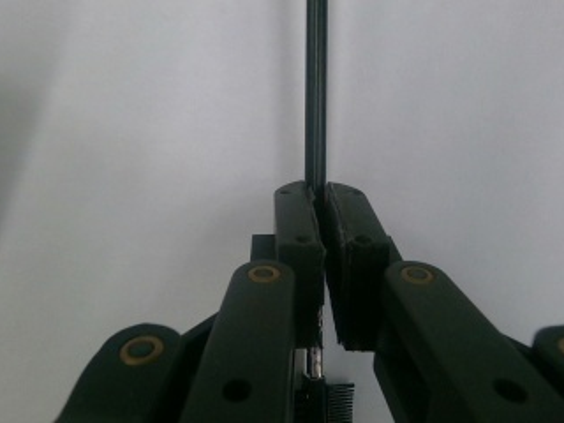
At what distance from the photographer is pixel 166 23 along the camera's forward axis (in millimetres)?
119

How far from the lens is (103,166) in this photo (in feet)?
0.38

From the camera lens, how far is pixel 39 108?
0.383 feet

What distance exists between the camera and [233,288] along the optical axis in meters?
0.07

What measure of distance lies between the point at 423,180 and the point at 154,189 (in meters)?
0.08

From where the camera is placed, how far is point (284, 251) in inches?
3.06

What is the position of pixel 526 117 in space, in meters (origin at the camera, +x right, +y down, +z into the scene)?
(0.078, -0.030, 0.122)

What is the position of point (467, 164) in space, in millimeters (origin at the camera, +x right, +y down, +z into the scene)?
(59, -15, 121)

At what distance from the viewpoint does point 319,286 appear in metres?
0.08

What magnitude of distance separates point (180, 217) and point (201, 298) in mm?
26

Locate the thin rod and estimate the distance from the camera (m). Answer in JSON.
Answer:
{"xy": [316, 97], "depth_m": 0.118}

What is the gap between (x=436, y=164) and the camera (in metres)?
0.12

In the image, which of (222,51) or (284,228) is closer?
(284,228)

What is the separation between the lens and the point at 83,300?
115 millimetres

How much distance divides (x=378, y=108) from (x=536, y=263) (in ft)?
0.23

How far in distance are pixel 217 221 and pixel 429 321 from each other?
72mm

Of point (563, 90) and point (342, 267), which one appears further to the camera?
point (563, 90)

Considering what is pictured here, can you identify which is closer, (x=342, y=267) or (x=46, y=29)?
(x=342, y=267)
